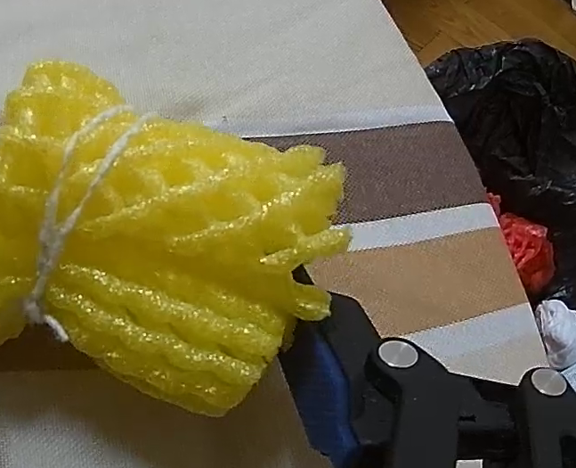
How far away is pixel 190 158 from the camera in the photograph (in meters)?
0.089

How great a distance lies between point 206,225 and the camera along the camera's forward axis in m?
0.086

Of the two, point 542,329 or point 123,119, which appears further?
point 542,329

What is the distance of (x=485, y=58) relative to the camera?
305 mm

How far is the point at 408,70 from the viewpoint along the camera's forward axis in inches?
6.94

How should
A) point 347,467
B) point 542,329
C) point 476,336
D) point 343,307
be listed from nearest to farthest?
point 347,467
point 343,307
point 476,336
point 542,329

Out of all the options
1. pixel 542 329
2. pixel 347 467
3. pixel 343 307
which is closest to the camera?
pixel 347 467

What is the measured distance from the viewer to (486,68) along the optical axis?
304 mm

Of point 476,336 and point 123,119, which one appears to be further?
point 476,336

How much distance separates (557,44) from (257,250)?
1587mm

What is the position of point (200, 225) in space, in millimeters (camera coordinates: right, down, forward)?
(-14, -1, 86)

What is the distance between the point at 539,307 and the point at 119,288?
31.4 cm

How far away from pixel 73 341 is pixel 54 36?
0.358ft

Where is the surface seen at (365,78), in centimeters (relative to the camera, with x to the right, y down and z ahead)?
(2.6, -4.8, 17.0)

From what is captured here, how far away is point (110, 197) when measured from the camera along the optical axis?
0.275 feet

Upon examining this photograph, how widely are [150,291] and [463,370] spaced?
0.083 meters

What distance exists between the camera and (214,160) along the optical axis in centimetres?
9.0

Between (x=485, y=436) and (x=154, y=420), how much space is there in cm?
6.6

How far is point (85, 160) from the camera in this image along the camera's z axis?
84mm

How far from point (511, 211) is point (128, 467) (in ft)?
1.012

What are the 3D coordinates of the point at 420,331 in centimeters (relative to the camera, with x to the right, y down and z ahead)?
(3.4, 2.5, 13.2)

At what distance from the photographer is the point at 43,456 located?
0.099 meters

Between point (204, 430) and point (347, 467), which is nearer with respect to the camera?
point (347, 467)
